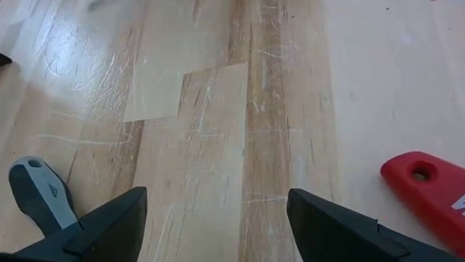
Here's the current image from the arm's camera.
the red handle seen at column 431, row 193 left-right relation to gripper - right
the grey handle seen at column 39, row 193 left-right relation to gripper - left
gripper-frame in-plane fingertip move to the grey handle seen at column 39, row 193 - left: 10.3 centimetres; down: 2.5 centimetres
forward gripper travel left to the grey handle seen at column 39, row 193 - 5.5 centimetres
